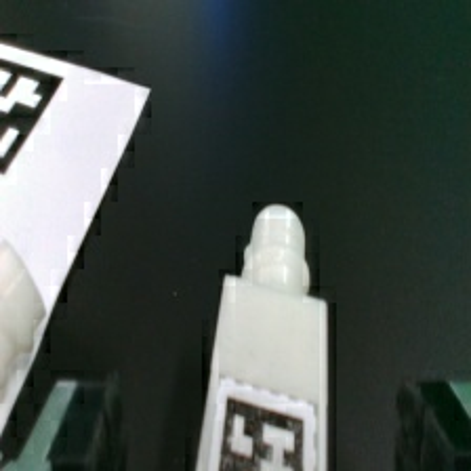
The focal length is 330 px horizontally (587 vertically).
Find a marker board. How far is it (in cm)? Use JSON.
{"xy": [53, 148], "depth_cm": 16.3}
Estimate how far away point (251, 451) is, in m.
0.078
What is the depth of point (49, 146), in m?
0.163
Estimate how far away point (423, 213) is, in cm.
15.2
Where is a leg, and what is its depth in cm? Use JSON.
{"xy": [270, 337], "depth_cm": 9.0}
